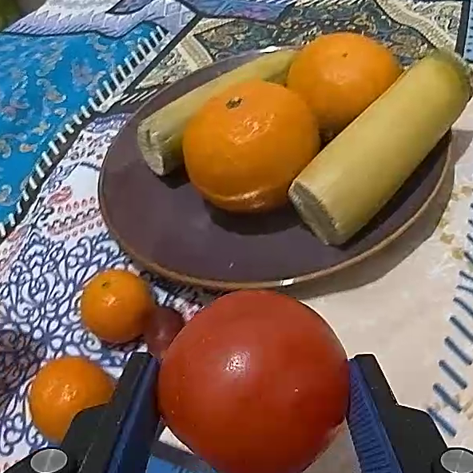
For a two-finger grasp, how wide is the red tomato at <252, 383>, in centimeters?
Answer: ~4 centimeters
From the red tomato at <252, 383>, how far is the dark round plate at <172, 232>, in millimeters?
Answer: ~155 millimeters
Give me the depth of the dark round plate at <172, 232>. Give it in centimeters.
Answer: ~25 centimeters
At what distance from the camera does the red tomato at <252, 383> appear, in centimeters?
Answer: ~10 centimeters
